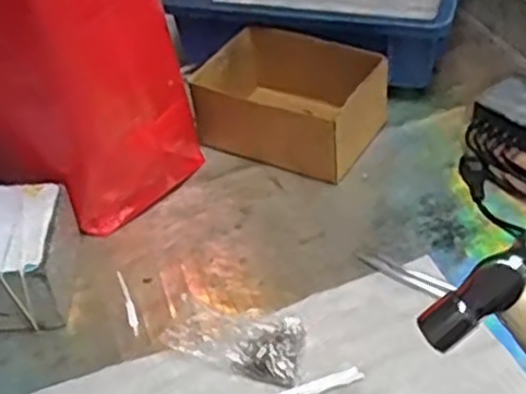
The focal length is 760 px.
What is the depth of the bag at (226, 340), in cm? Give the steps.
Edges: (163, 334), (298, 373)
True size: about 10.1 cm
Size in the image = sqrt((298 - 163)^2 + (373 - 334)^2) = 141 px
Distance = focal length * true size / size in the image = 760 * 10.1 / 141 = 54.4 cm
